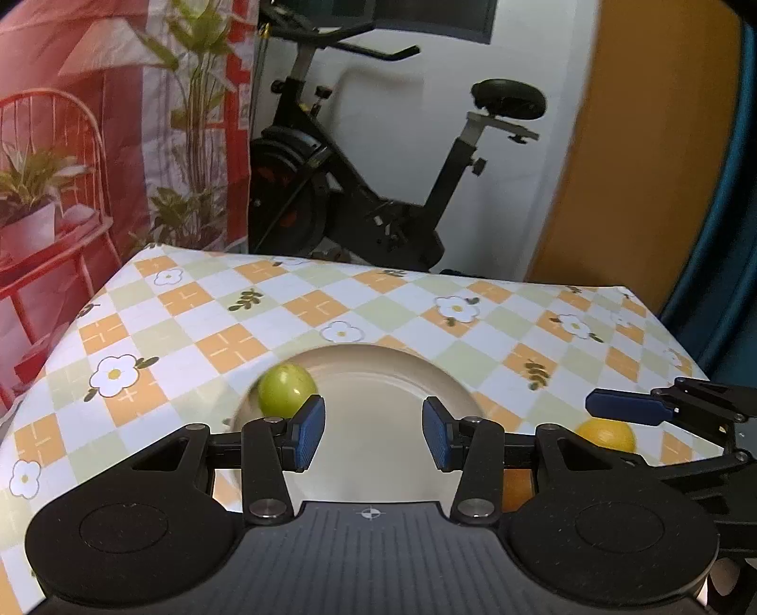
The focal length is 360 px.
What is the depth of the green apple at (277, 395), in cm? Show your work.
True span ≈ 4.4 cm
Endpoints: (261, 411), (305, 369)
Apparent span = √((305 − 261)² + (411 − 369)²) = 61 px
Depth = focal length × true span / apparent span = 360 × 4.4 / 61 = 26.0 cm
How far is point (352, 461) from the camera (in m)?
0.243
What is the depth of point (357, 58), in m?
1.037
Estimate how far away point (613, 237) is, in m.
0.544
